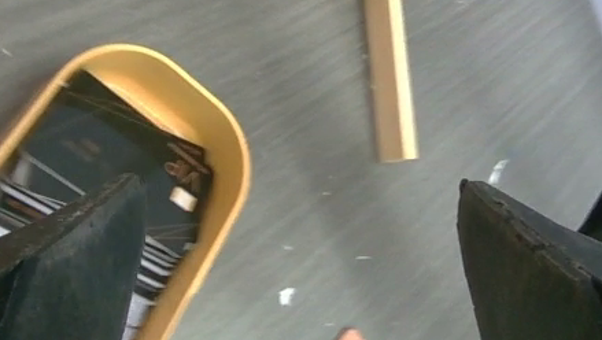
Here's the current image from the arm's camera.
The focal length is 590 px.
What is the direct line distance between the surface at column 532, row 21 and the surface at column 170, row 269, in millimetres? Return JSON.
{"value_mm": 437}
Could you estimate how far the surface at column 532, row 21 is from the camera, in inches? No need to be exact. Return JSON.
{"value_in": 22}
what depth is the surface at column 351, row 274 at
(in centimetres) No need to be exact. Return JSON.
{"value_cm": 38}
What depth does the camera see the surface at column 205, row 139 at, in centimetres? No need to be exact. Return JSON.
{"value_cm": 30}
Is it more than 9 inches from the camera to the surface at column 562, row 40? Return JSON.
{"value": true}
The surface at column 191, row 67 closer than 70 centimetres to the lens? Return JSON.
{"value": true}
